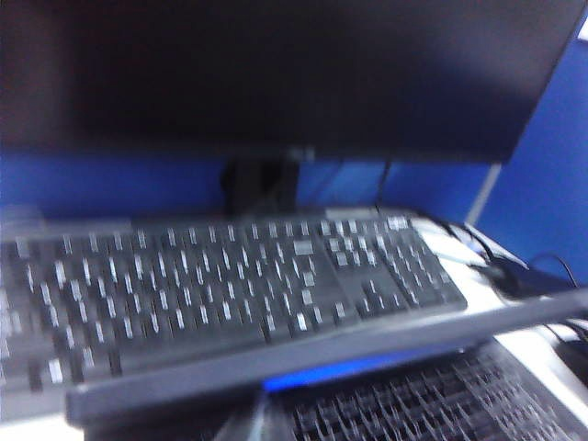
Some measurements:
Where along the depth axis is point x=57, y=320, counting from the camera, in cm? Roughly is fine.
30 cm

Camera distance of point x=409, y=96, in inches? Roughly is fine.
16 in

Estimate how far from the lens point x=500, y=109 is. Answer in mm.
462 mm

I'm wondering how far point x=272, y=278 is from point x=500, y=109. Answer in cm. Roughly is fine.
31 cm

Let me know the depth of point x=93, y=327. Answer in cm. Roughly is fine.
31 cm

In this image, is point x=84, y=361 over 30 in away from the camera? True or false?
False

